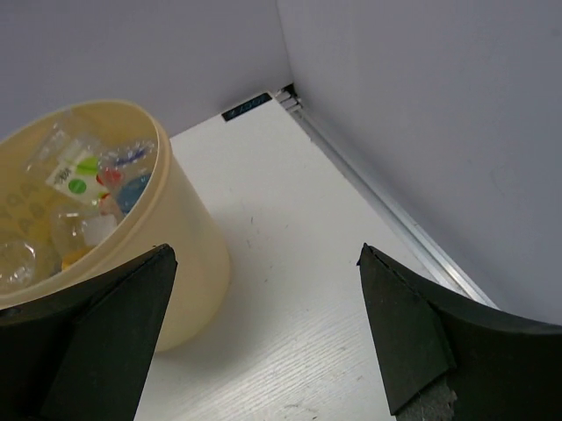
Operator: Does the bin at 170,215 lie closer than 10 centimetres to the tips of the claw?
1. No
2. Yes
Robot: 1.
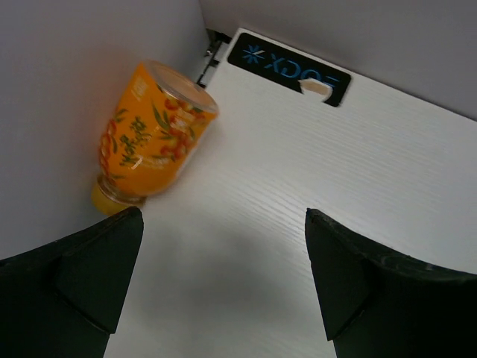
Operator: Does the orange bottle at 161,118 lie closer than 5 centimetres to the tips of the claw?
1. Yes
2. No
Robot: 2.
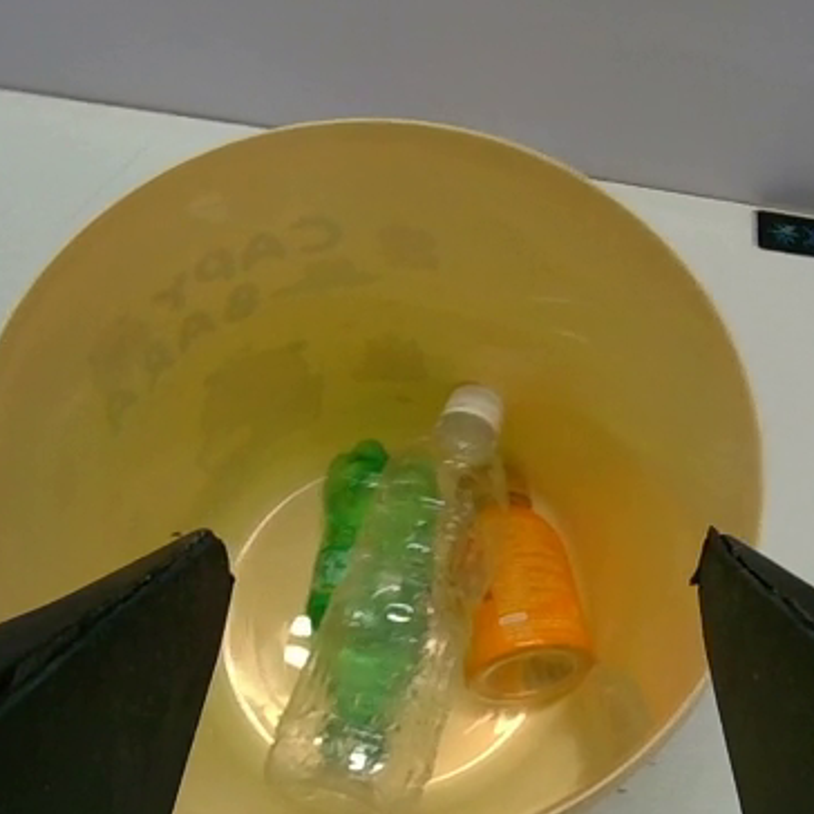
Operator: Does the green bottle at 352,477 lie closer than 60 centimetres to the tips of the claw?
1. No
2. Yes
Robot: 2.
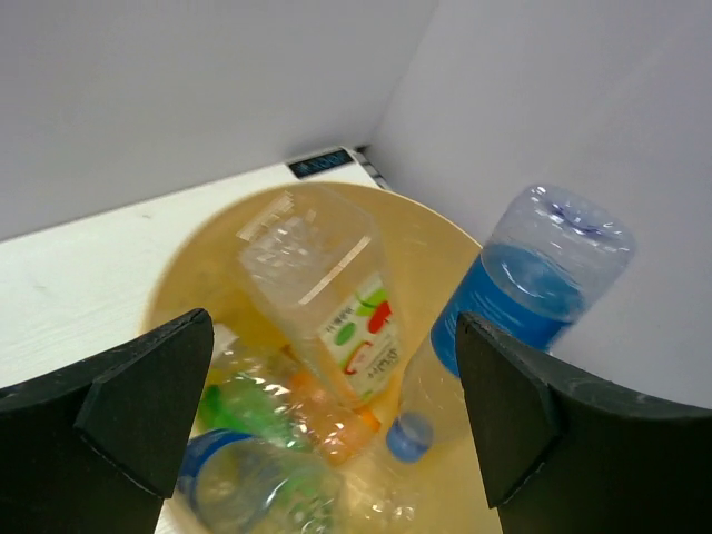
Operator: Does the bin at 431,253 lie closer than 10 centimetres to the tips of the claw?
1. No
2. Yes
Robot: 1.
